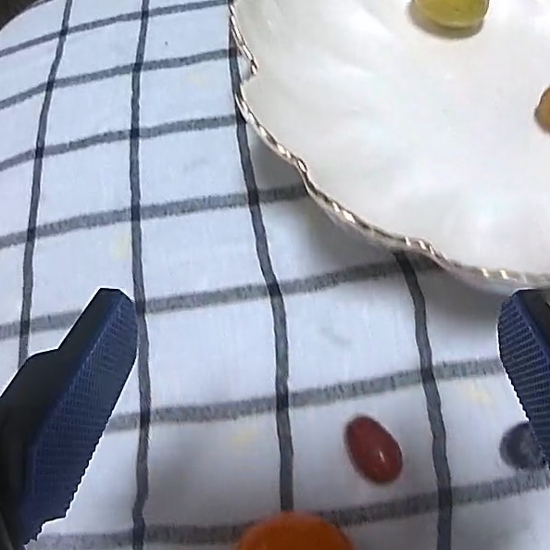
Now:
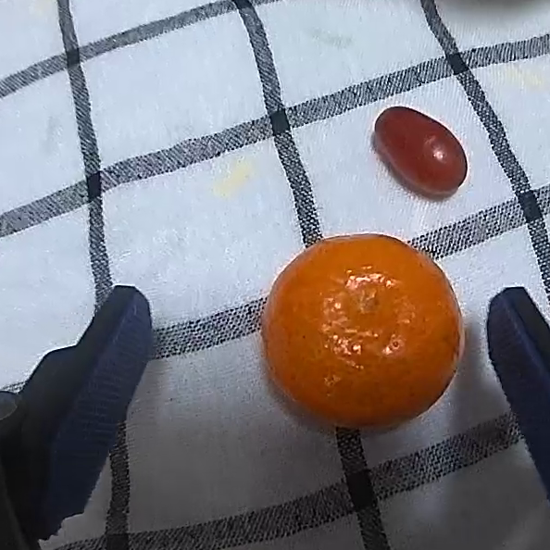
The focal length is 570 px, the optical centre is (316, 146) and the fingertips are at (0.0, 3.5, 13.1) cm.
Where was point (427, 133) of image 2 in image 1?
[379, 442]
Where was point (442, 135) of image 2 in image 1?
[389, 445]
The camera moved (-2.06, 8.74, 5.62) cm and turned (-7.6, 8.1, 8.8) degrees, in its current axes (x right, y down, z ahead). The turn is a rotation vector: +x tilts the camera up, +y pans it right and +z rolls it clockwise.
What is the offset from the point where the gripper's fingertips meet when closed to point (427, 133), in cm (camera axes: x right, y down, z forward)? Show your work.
Match in image 1: (379, 442)
Lens distortion: too large to triangulate
Depth by eye ≈ 15.3 cm
Right of the camera = (x − centre x) × depth / focal length = (427 − 316) × 15.3 / 570 = 3.0 cm
Down from the camera = (y − centre y) × depth / focal length = (133 − 146) × 15.3 / 570 = -0.3 cm
Offset = (right, down, depth) − fingertips = (3.0, -0.3, 15.3) − (0.0, 3.5, 13.1) = (3.0, -3.8, 2.2) cm
Between the fingers? no
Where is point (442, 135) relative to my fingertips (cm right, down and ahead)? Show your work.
Match in image 1: (389, 445)
Lens distortion: too large to triangulate
Depth by eye ≈ 15.3 cm
Right of the camera = (x − centre x) × depth / focal length = (442 − 316) × 15.3 / 570 = 3.4 cm
Down from the camera = (y − centre y) × depth / focal length = (135 − 146) × 15.3 / 570 = -0.3 cm
Offset = (right, down, depth) − fingertips = (3.4, -0.3, 15.3) − (0.0, 3.5, 13.1) = (3.4, -3.8, 2.2) cm
Between the fingers? no
